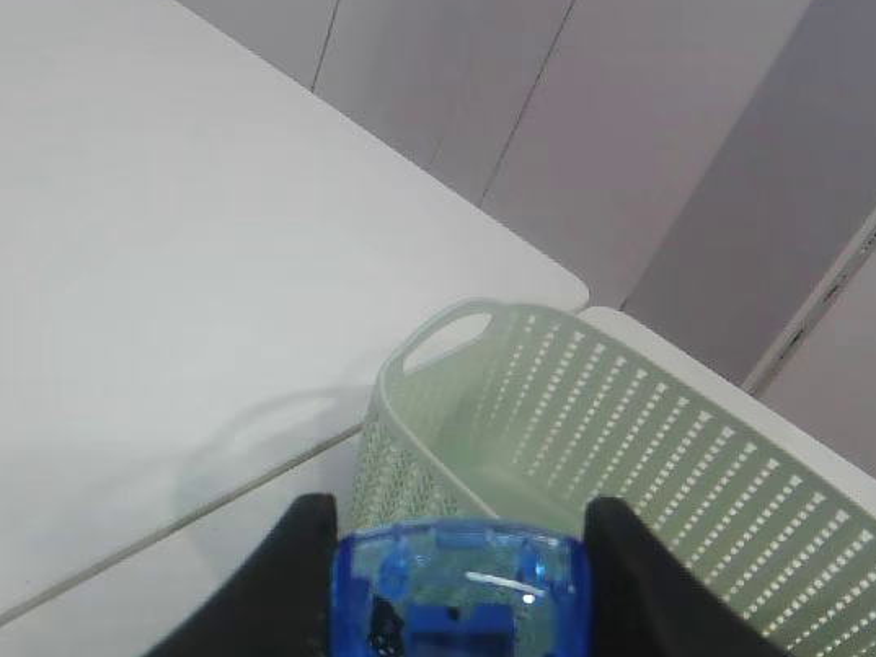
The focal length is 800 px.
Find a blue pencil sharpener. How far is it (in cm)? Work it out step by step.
Position in the image: (460, 617)
Edge pixels: (331, 641), (588, 641)
Apparent size = 588 − 331 = 257 px
Real size ≈ 3.2 cm
Distance = focal length × real size / apparent size = 800 × 3.2 / 257 = 10.0 cm
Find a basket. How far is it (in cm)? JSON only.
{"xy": [535, 419], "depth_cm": 40.3}
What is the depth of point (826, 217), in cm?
127.5
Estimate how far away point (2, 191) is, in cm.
45.5
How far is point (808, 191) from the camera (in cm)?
131.2
